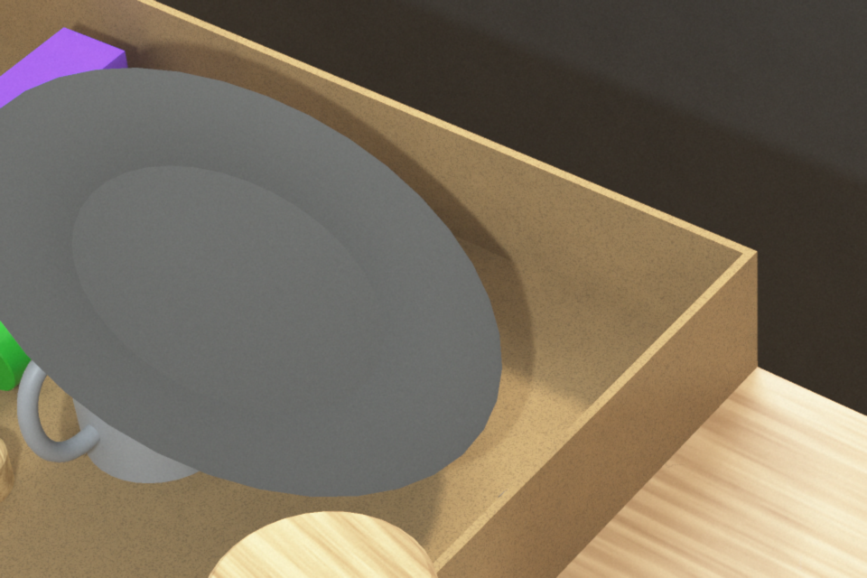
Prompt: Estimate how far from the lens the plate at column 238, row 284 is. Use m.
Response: 1.21

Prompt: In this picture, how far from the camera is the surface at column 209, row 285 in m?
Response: 1.20

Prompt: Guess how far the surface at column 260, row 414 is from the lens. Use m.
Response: 1.15

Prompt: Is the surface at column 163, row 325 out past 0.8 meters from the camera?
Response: yes

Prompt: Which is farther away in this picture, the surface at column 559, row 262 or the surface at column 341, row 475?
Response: surface at column 559, row 262

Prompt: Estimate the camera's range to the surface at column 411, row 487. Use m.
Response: 1.24

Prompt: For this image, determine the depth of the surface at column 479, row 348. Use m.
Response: 1.24

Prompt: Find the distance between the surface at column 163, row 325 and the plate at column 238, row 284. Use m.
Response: 0.05

